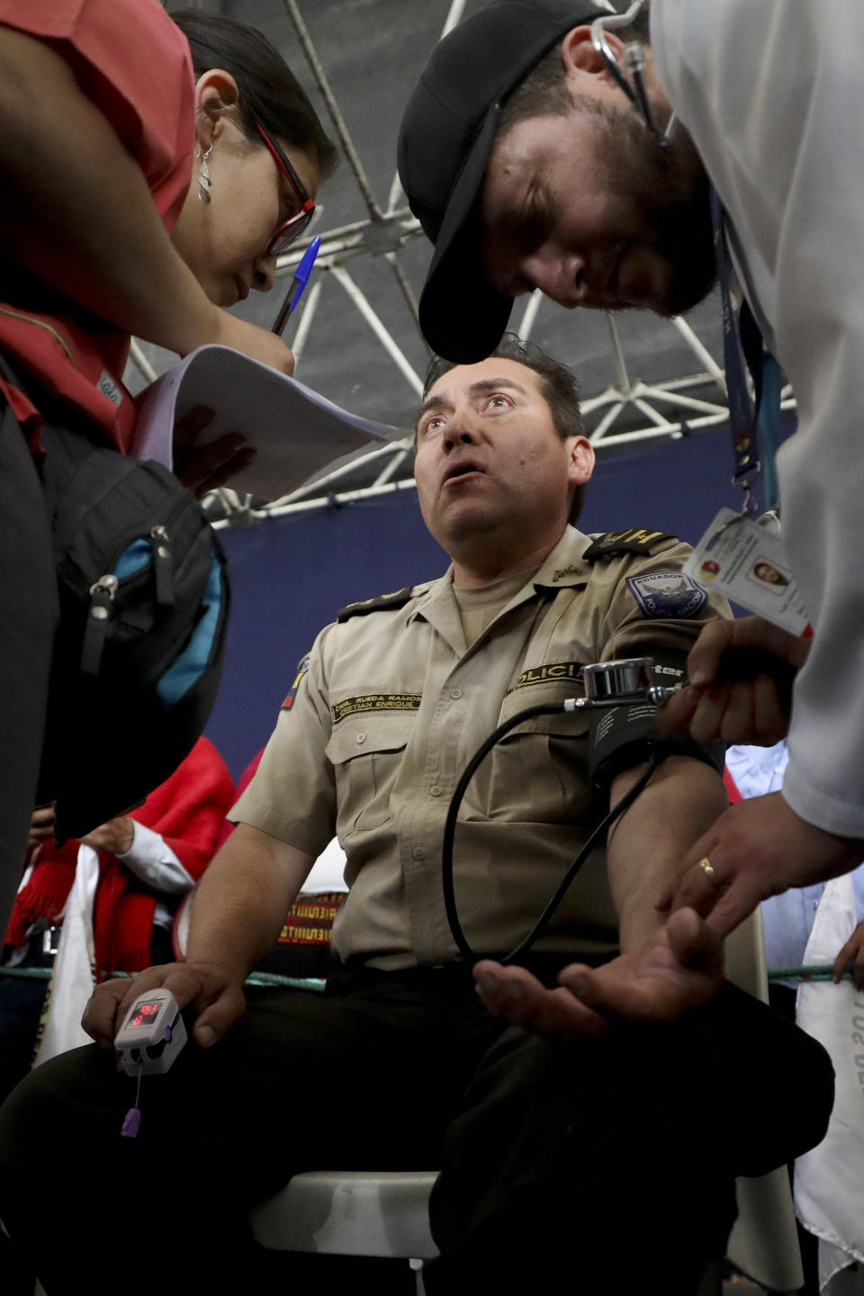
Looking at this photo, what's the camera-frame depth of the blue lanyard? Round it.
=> Approx. 1.3 m.
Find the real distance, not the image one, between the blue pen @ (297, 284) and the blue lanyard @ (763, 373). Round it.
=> Approx. 0.4 m.
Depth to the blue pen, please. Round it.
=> Approx. 1.5 m.
